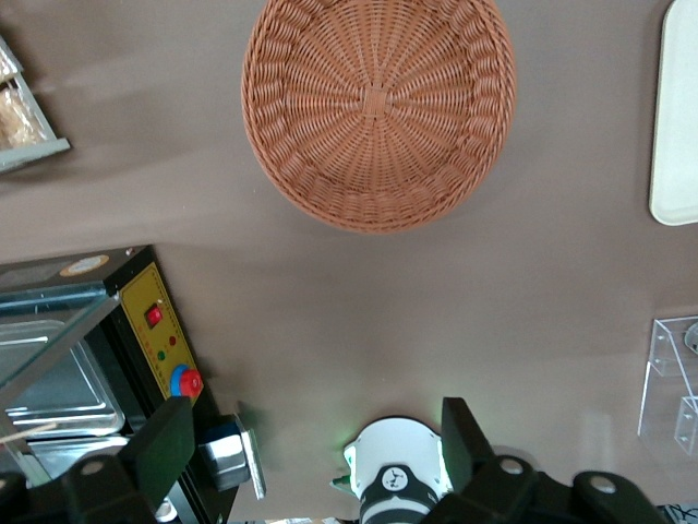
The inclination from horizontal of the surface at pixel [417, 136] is 2 degrees.
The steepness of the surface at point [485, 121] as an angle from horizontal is 59 degrees.
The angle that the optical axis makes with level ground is 64 degrees.
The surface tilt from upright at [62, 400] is 85 degrees.
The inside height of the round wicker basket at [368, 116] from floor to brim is 4.6 centimetres.
